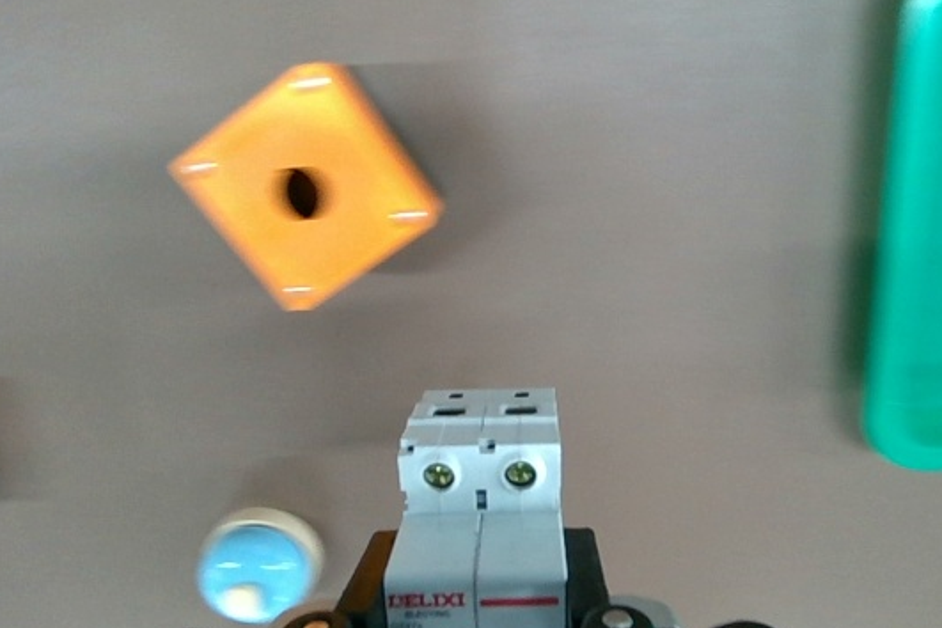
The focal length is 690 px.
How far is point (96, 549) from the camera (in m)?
0.411
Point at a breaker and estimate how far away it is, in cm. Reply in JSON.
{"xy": [478, 561], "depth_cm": 13.6}
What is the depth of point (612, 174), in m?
0.338
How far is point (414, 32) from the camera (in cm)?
31.6
